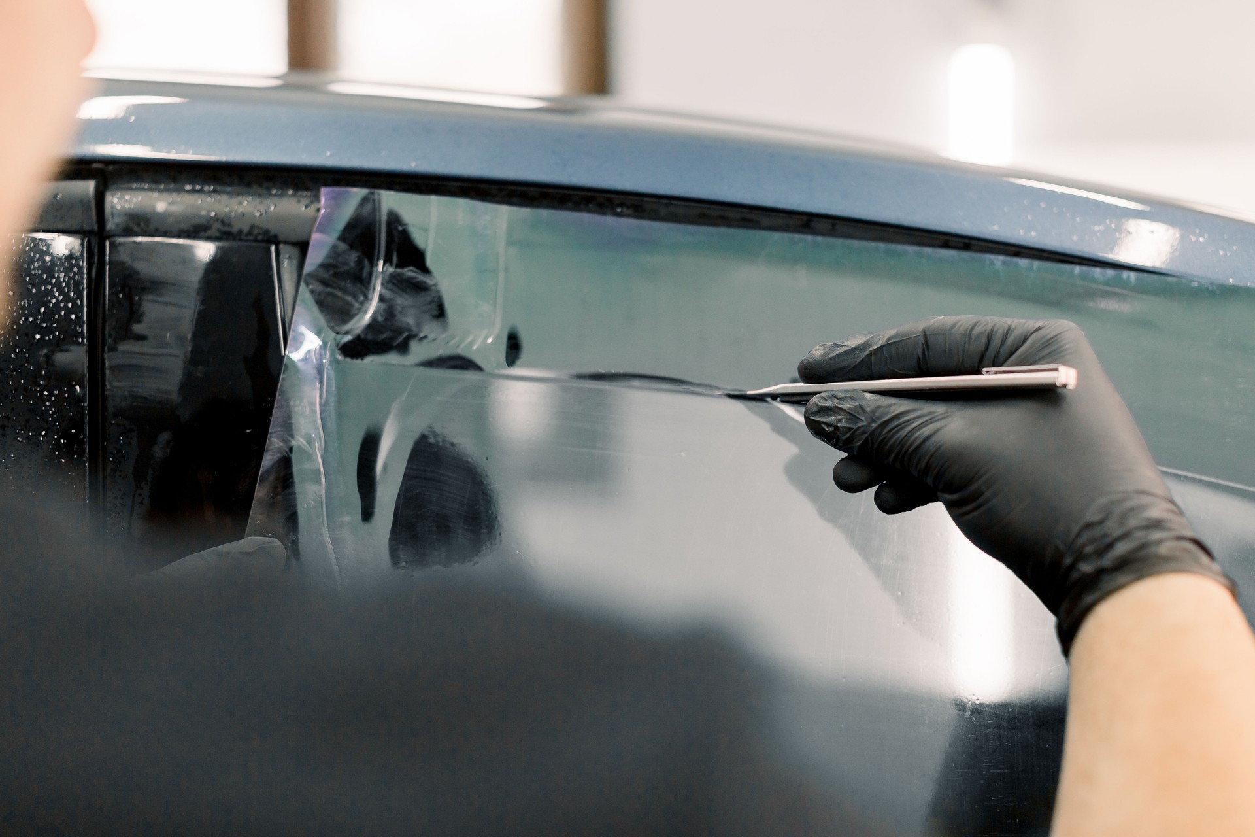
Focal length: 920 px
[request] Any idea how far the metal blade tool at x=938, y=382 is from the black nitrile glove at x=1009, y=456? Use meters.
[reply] Best guess: 0.040 meters.
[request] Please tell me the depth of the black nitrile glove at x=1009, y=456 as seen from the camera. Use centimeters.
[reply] I'd estimate 36.2 centimeters.
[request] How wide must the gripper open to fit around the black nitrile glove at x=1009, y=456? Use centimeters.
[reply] About 9.0 centimeters across.
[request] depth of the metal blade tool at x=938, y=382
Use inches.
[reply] 14.3 inches, roughly.
